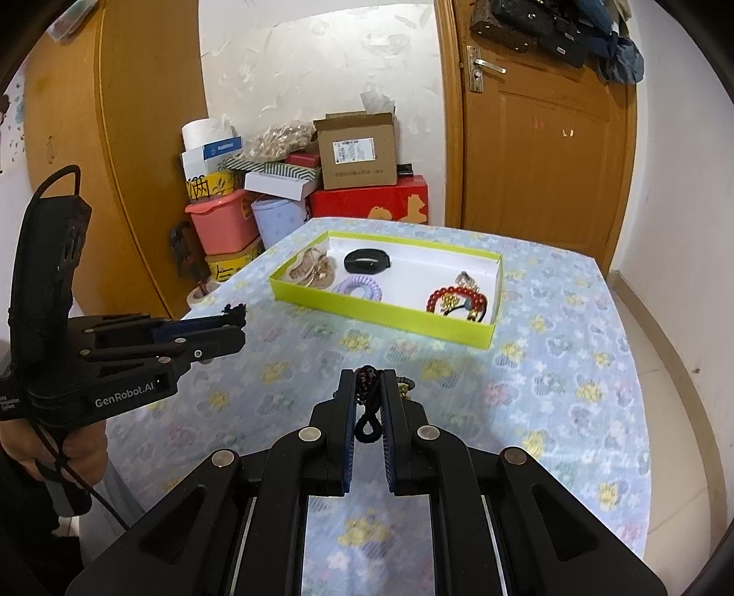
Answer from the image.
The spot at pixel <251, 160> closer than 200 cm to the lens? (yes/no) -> Yes
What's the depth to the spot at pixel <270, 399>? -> Approximately 24.4 cm.
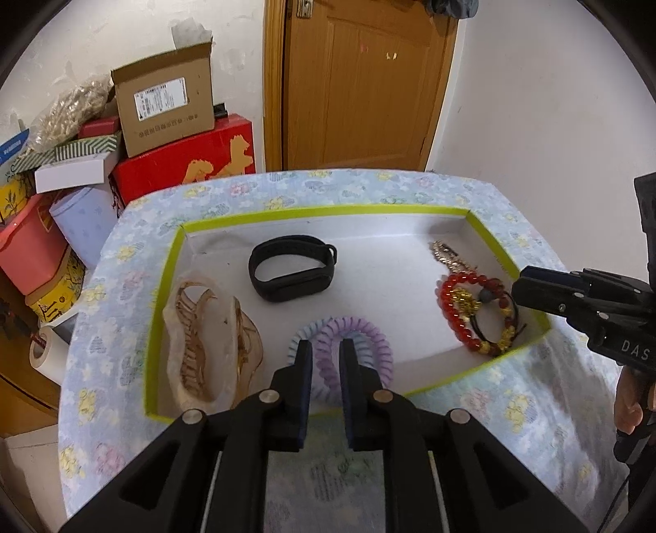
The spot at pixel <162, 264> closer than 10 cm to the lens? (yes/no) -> No
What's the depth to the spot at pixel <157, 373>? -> Approximately 11.1 cm.
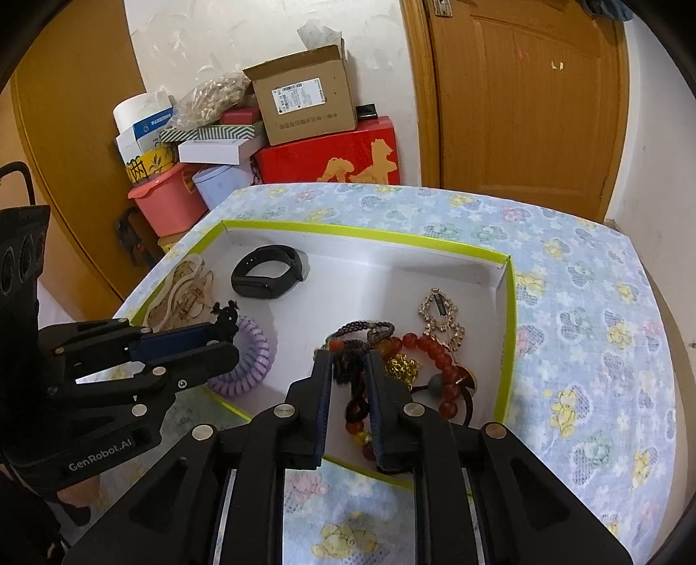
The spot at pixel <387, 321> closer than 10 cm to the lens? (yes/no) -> No
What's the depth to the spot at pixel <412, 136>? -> Approximately 74.4 cm.
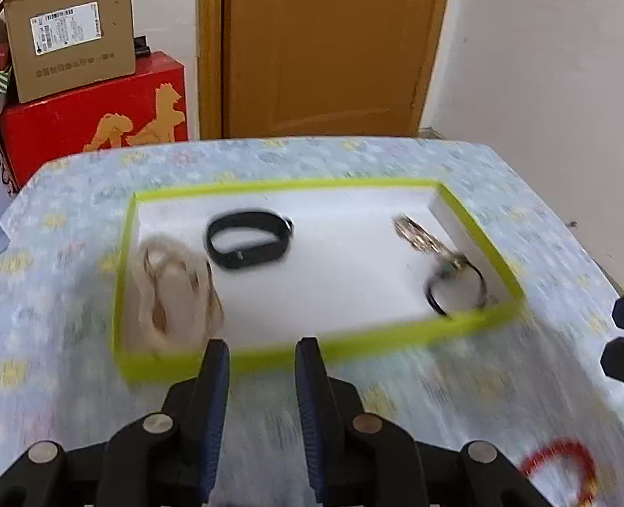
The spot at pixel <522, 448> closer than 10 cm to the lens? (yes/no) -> No
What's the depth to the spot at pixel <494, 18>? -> Approximately 106.8 cm.
